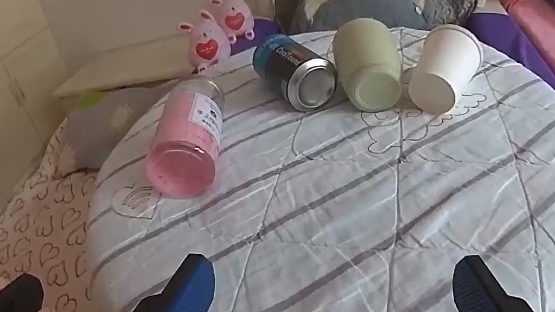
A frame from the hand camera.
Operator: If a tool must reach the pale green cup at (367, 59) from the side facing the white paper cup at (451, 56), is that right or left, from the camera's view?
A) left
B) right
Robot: B) right
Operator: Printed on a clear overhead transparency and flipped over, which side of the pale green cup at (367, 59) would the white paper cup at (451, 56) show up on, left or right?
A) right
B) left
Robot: B) left
